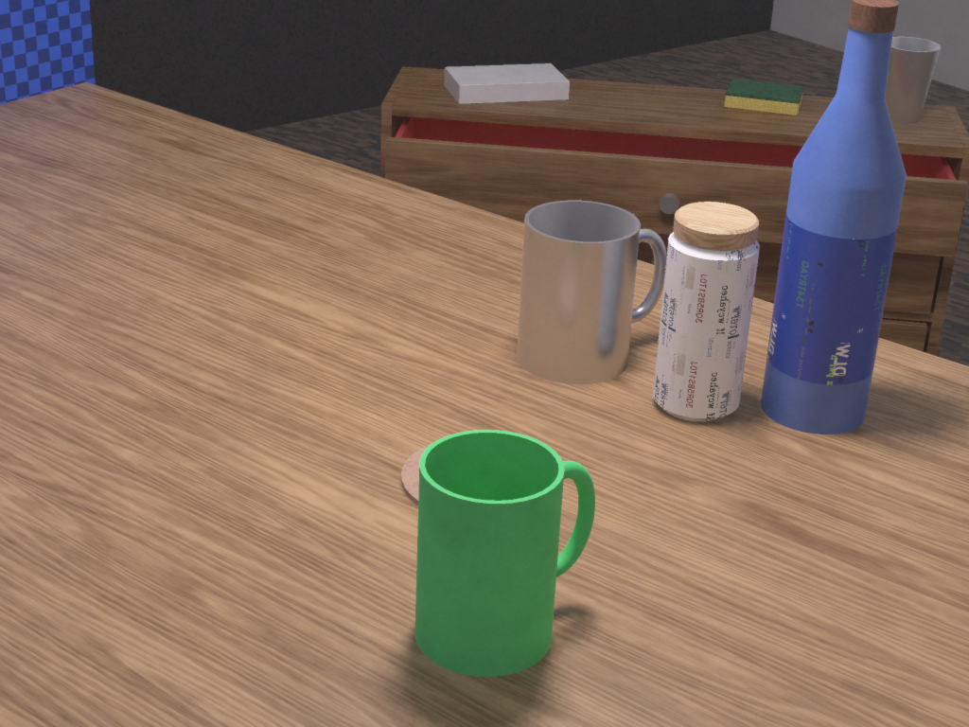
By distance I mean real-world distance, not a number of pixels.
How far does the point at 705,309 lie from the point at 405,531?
0.27 metres

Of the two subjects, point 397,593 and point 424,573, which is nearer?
point 424,573

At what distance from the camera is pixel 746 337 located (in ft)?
3.69

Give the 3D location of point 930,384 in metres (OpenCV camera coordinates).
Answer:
(0.340, 0.016, 1.212)

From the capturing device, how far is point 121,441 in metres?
1.08

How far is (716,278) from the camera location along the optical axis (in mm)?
1086

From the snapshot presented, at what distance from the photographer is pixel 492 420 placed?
113.2cm

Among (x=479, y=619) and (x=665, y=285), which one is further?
(x=665, y=285)

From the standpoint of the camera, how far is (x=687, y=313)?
43.46 inches

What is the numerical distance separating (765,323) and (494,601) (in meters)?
0.53

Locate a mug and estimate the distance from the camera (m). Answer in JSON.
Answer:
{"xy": [493, 549], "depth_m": 0.834}

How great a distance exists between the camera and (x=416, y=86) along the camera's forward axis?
2.27 metres

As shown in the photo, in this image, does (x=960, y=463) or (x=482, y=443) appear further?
(x=960, y=463)

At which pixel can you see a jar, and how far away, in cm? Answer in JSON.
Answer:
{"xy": [706, 310], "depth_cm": 109.8}

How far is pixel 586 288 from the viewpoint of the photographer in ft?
3.78

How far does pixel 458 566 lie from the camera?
2.766 ft

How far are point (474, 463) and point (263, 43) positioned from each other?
10.386 feet

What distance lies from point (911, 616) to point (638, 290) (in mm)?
476

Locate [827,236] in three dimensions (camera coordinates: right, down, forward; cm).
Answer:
(23.1, -8.6, 107.0)
